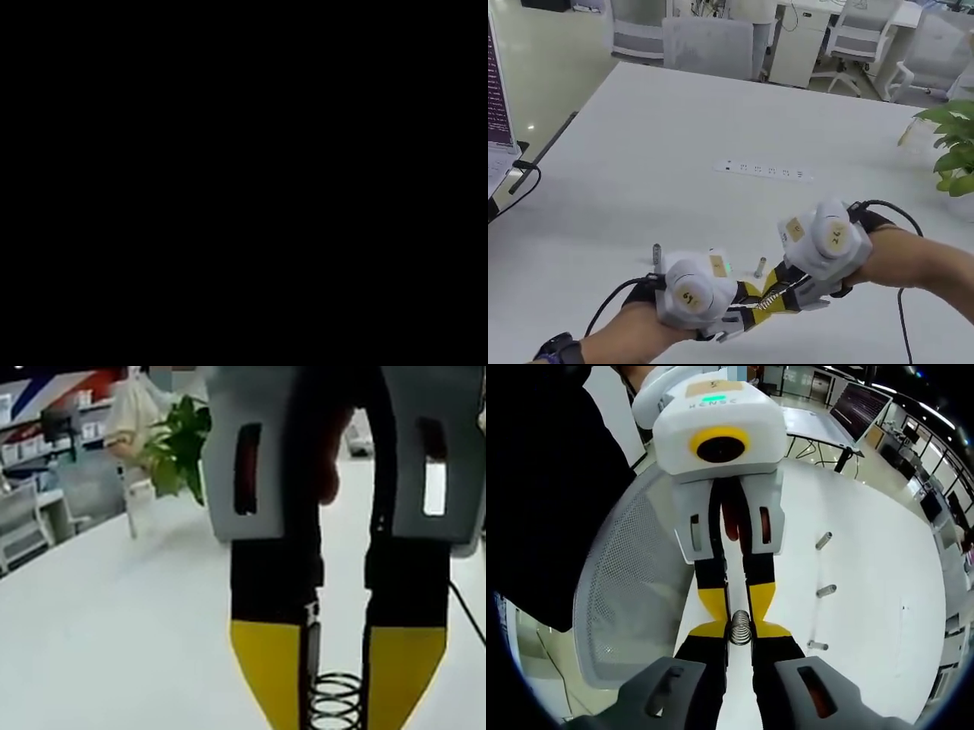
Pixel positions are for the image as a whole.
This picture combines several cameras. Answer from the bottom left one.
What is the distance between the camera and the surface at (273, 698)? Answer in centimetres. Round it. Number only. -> 10
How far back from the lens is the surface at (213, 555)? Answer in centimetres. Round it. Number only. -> 75
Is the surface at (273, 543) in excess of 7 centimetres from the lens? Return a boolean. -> true
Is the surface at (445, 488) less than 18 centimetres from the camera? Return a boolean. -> true
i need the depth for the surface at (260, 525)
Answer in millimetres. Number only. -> 98
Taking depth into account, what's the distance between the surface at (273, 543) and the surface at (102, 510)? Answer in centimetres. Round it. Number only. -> 265
